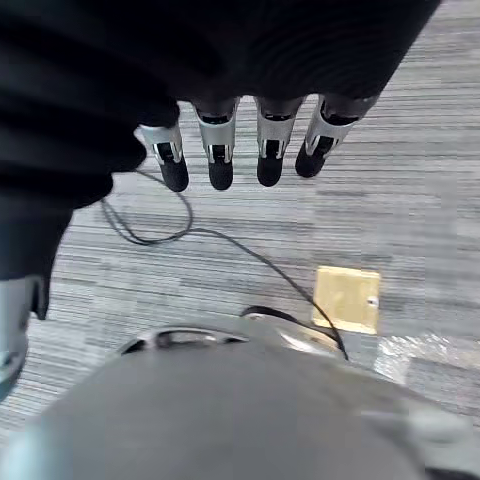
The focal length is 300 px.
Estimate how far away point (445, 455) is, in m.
0.159
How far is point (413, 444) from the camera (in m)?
0.134
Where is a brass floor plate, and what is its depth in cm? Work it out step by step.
Location: (347, 292)
Edge pixels: (343, 329), (351, 269)
Apparent size = √((351 - 343)² + (329 - 269)²) = 61 px
Physical size ≈ 10.9 cm
Depth = focal length · physical size / apparent size = 300 · 10.9 / 61 = 53.6 cm
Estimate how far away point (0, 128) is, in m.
0.067
